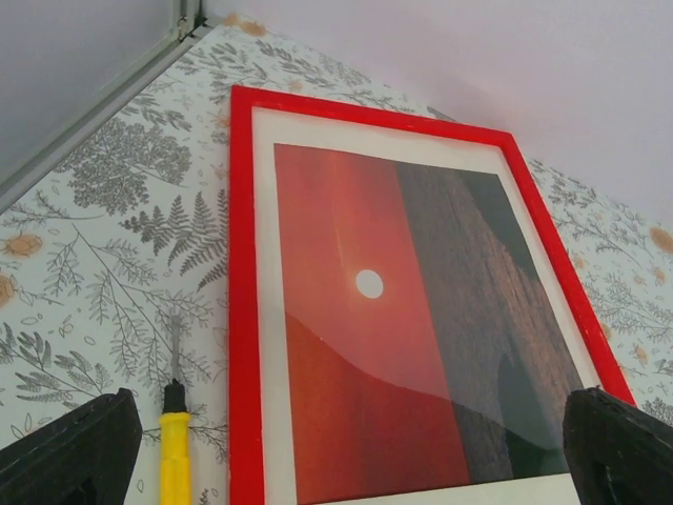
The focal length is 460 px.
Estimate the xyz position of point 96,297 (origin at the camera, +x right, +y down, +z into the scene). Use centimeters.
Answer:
(-16.7, 3.1, 31.6)

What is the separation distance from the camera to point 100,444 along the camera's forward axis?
0.082 metres

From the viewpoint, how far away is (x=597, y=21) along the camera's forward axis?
434mm

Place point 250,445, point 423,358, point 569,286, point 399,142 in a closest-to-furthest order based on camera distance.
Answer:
point 250,445
point 423,358
point 569,286
point 399,142

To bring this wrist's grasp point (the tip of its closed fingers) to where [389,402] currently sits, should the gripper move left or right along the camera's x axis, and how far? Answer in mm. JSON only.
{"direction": "right", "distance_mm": 35}

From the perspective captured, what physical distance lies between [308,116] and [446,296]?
23.0cm

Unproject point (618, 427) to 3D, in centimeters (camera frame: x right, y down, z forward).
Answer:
(4.7, 2.9, 7.4)

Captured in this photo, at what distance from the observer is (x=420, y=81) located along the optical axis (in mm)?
546

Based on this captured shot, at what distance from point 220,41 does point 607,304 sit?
50.7 centimetres

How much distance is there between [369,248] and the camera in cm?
39.6

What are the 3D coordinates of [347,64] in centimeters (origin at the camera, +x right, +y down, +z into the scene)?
(1.4, -23.2, 56.0)

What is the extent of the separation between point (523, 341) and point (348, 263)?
16.5 cm

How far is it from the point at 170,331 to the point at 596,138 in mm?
504

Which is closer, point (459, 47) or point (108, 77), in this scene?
point (108, 77)

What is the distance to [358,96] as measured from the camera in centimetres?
53.3

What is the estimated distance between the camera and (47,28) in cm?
36.1

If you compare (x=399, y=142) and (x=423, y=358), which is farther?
(x=399, y=142)

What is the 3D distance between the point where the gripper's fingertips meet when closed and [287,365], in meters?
0.230

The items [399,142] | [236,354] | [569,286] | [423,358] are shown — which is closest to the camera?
[236,354]

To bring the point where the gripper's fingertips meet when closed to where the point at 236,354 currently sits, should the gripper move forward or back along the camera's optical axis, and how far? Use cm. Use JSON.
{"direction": "forward", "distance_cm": 21.0}

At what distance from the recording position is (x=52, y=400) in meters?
0.274

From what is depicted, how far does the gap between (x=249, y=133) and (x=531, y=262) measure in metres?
0.300

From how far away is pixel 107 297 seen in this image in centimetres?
31.8

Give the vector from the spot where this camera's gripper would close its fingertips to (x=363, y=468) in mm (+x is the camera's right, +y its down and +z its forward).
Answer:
(15, 106, 199)

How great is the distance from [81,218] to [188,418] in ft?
0.579

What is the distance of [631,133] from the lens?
0.506 m

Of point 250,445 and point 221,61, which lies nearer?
point 250,445
